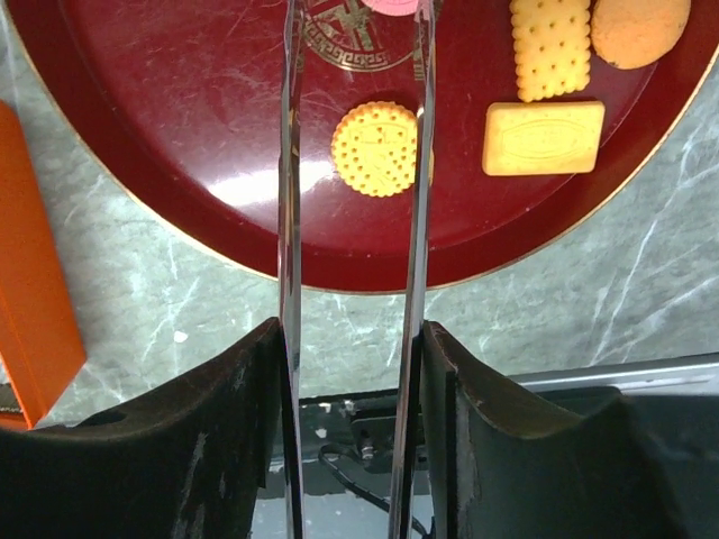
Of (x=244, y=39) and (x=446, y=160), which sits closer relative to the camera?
(x=244, y=39)

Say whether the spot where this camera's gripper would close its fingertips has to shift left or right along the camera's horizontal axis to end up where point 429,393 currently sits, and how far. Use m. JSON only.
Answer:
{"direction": "right", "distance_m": 0.018}

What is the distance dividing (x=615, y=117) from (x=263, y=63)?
0.175 metres

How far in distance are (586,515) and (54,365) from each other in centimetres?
35.9

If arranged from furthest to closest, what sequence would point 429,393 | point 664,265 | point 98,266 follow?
1. point 98,266
2. point 664,265
3. point 429,393

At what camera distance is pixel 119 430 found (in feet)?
0.210

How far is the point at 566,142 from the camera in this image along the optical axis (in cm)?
23.6

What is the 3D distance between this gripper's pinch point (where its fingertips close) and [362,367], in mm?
207

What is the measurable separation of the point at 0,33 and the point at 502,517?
29.9 cm

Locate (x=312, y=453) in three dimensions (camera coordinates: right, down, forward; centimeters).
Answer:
(-3.8, 15.2, 40.5)

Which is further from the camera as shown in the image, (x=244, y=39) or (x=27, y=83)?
(x=27, y=83)

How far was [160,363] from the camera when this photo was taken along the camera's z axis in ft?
1.179

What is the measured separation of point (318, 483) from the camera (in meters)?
0.424

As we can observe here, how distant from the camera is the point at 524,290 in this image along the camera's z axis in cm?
30.4

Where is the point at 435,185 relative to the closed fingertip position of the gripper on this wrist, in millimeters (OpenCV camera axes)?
(43, -63, 114)

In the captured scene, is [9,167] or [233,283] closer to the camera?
[9,167]

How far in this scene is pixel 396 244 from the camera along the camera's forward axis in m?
0.286

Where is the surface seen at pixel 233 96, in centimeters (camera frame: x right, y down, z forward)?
(-6.3, -8.6, 24.4)

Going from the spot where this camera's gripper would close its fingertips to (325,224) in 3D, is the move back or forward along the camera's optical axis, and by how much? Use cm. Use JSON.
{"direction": "forward", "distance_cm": 13.2}

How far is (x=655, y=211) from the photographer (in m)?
0.268

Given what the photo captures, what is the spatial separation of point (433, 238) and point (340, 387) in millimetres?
144

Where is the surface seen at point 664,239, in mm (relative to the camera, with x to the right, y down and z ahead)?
(178, -17, 278)

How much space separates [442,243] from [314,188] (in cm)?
8.0

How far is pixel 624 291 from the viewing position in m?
0.299

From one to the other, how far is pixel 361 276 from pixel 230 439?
0.647 feet

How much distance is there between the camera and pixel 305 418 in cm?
38.3

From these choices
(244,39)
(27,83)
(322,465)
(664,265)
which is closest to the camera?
(244,39)
